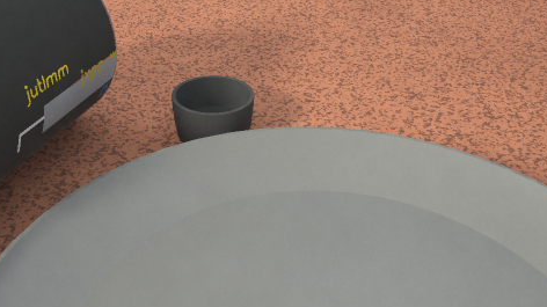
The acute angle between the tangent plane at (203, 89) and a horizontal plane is 86°.
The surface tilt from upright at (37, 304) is 67°.
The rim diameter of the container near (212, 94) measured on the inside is 1 inch.
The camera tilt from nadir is 56°.
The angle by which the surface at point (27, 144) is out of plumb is 22°.
